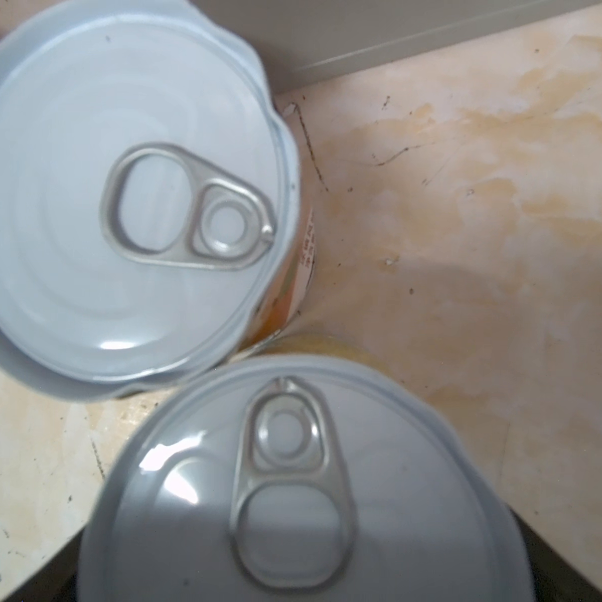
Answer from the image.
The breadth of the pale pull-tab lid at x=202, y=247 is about 0.020 metres.
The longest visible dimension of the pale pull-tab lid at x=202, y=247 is 0.033 metres.
